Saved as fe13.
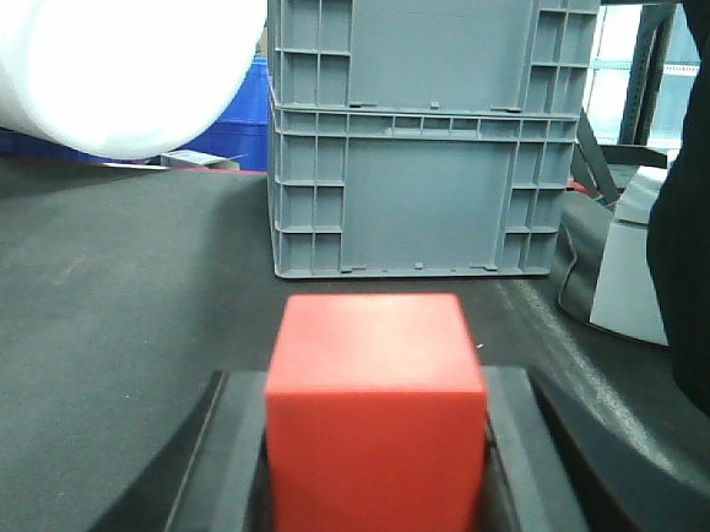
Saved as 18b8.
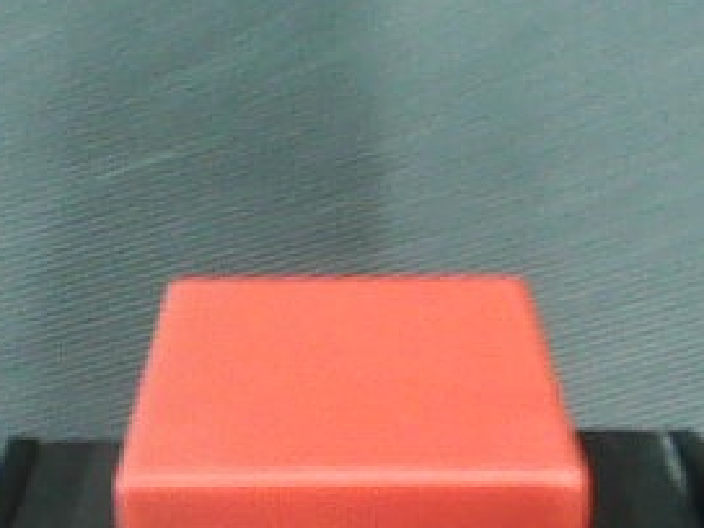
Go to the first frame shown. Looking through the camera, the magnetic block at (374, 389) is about 84 millimetres away.
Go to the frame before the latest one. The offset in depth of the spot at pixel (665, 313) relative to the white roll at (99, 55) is -632 millimetres.
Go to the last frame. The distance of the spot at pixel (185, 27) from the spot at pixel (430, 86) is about 47 millimetres.
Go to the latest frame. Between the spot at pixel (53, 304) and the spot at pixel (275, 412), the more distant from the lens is the spot at pixel (53, 304).
